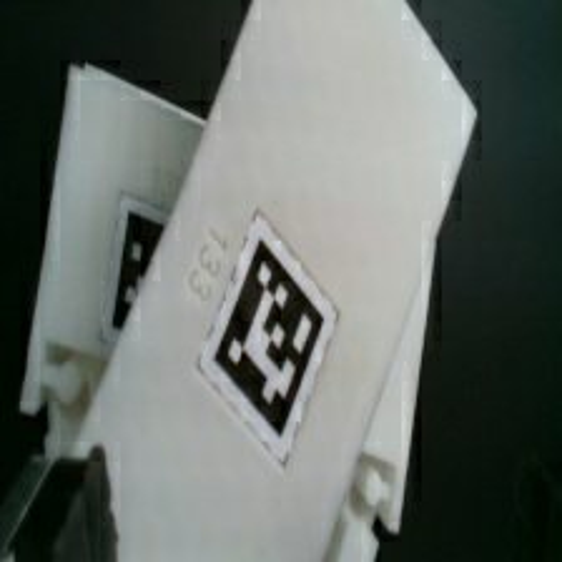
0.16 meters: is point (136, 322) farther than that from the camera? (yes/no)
No.

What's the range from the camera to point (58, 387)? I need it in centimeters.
11.1 centimeters.

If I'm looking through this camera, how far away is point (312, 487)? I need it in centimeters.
9.5 centimeters.

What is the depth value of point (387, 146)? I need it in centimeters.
10.0 centimeters.

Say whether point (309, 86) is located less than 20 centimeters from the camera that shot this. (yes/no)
Yes.

